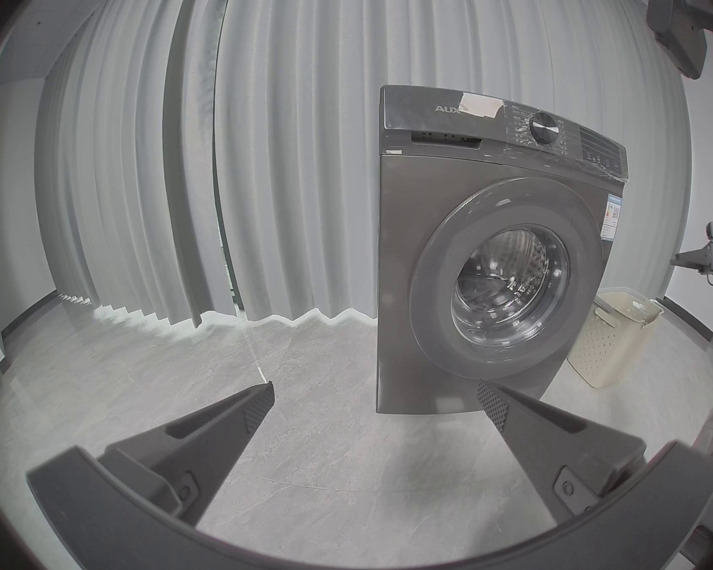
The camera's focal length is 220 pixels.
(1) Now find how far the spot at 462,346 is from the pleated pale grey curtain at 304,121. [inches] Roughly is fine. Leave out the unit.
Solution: 38
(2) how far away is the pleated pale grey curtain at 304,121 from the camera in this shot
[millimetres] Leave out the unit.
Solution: 726
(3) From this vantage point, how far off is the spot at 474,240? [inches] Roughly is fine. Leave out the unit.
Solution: 15
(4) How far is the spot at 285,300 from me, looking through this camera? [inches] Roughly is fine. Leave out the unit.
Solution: 42
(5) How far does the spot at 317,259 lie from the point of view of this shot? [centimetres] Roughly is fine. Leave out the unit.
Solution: 99
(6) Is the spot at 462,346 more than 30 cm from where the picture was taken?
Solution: yes
